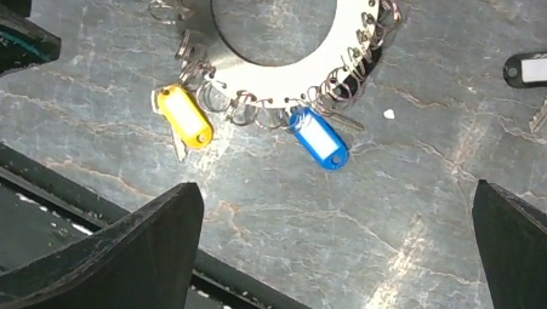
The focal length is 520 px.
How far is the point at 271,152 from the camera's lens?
1.198 ft

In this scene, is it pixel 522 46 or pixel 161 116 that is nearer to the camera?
pixel 522 46

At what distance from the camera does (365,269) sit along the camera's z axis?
0.362 meters

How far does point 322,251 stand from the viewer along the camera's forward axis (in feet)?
1.208

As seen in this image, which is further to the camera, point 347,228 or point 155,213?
point 347,228

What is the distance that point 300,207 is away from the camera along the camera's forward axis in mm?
367

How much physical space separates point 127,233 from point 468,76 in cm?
27.0

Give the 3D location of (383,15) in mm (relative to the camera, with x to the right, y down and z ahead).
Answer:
(72, -90, 328)

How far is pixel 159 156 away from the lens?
38.8 cm

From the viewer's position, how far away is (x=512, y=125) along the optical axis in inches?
12.55

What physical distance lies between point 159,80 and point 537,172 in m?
0.264

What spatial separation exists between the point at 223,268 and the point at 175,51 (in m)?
0.160

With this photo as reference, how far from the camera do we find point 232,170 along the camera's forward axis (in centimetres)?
37.5

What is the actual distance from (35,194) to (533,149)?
0.364 m

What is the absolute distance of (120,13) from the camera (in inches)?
14.83

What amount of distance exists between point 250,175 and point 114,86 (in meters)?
0.116

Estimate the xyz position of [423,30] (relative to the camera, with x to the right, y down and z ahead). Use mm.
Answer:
(97, -80, 323)

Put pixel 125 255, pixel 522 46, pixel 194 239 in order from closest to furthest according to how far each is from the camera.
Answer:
pixel 125 255 < pixel 194 239 < pixel 522 46

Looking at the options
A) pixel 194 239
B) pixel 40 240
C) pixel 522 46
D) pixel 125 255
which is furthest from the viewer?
pixel 40 240

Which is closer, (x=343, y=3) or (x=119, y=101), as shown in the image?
(x=343, y=3)

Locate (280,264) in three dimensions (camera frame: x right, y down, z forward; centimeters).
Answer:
(0.7, 7.8, 37.8)

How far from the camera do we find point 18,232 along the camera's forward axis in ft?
1.407

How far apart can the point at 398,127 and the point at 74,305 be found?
281 mm
